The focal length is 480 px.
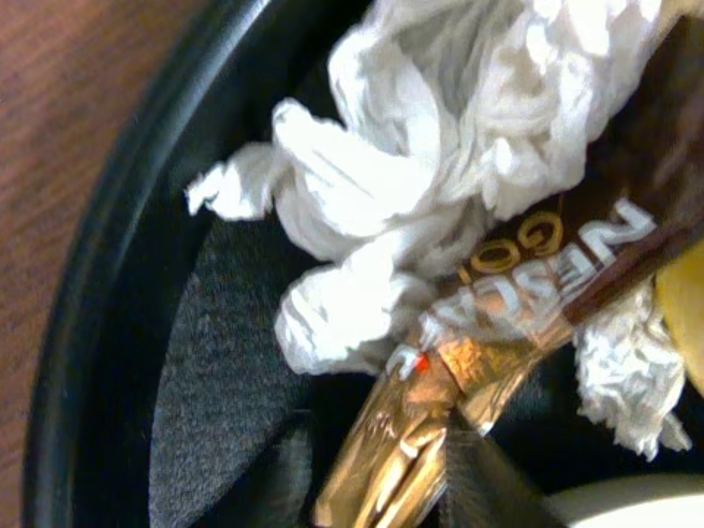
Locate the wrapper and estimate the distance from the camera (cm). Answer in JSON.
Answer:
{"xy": [556, 264], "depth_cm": 7.4}

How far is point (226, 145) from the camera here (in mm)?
96

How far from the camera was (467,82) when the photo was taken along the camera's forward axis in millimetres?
79

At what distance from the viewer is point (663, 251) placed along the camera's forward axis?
65mm

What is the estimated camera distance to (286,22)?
86mm

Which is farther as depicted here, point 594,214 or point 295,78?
point 295,78

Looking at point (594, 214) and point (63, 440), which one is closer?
point (594, 214)

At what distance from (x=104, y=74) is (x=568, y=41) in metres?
0.091

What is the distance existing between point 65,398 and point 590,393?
0.349 ft

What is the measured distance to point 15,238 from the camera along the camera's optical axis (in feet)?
0.356

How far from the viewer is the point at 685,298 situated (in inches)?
3.38

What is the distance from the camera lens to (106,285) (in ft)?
0.292

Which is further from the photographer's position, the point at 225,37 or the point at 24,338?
the point at 24,338

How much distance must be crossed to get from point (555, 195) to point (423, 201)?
0.022 m

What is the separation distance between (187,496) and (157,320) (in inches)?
1.78

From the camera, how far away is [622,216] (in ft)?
0.223

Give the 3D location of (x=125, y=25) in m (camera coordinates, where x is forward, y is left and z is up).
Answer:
(0.101, 0.047, 0.049)

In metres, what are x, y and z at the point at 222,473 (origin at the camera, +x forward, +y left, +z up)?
(0.115, 0.031, -0.050)
